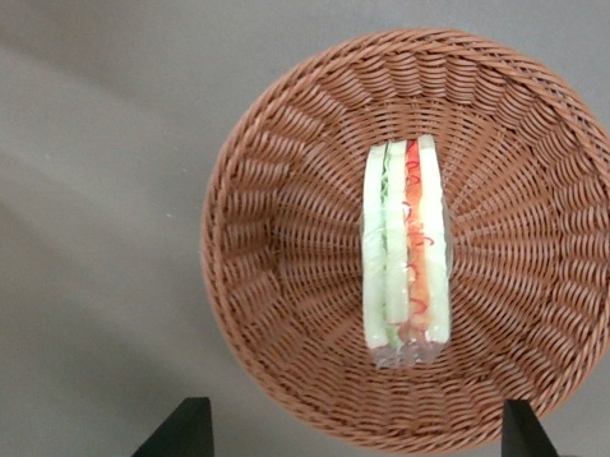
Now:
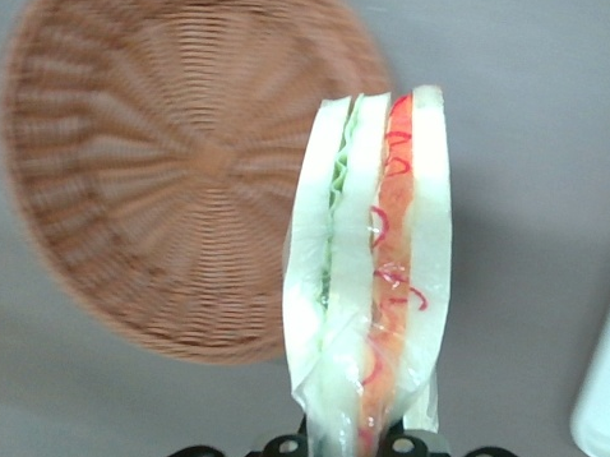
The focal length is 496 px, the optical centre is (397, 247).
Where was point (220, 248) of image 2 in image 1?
hidden
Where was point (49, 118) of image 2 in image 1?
[265, 161]
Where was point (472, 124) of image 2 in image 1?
out of view
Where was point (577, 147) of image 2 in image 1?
out of view
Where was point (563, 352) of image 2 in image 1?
out of view
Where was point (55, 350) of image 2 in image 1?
[152, 376]
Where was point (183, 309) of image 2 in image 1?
[332, 379]
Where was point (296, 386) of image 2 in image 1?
moved
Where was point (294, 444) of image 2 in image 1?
on the gripper
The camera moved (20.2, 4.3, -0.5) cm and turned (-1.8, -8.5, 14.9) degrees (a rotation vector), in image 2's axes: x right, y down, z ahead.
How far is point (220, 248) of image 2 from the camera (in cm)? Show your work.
Match in image 1: hidden, so can't triangulate
Estimated depth ≈ 39.2 cm
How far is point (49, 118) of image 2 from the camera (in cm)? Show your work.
Match in image 1: (265, 161)
Lens distortion: small
With the camera's turn undone = (265, 161) rotated by (1.8, 8.5, -14.9) degrees = (321, 175)
Disparity in x = 321 − 49 = 272 px
Pixels from centre = 321 − 397 = -76 px
Depth = (focal length × move right − pixels from centre × move ahead) / disparity = (496 × 20.2 − (-76) × (-0.5)) / 272 = (10019.2 − 38) / 272 = 9981.2 / 272 = 36.7 cm
